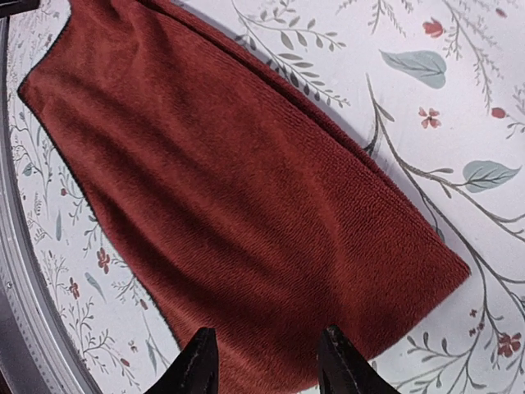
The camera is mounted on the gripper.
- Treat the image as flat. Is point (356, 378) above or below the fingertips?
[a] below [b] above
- a
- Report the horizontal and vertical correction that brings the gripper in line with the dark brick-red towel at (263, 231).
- Left 1 mm / up 18 mm.
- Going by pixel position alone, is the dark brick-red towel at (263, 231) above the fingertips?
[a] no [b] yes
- b
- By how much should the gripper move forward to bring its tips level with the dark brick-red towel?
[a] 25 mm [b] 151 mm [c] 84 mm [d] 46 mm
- d
